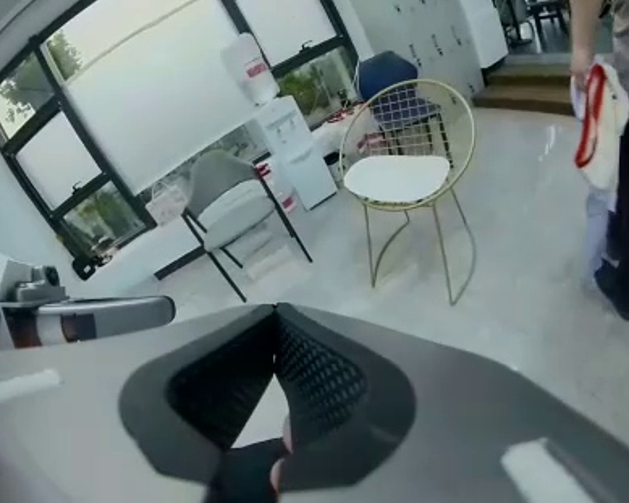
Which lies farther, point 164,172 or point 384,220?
point 164,172

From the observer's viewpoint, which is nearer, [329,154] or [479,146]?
[479,146]

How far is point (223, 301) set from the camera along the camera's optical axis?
1594 millimetres

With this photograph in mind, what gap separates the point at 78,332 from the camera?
0.421 feet

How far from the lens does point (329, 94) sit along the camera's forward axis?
213.9 centimetres

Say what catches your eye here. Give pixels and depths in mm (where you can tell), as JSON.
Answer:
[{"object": "cushion", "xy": [405, 177], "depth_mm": 883}, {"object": "chair", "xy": [432, 128]}]

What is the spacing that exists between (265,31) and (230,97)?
71.0 cm

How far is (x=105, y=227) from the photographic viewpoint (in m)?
1.966

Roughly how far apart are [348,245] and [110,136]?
7.224ft

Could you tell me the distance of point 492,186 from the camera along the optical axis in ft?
4.065

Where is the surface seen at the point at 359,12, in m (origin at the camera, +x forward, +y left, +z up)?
(1.455, -0.478, 1.985)

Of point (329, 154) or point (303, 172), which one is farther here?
point (329, 154)

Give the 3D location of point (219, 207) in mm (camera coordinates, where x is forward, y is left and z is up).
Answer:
(1821, 757, 329)

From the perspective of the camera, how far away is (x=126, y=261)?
1981mm

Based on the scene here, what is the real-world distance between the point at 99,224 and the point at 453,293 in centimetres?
291.2

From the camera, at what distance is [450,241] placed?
3.801 ft

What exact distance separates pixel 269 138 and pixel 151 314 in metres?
1.575

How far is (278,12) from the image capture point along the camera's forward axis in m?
1.486
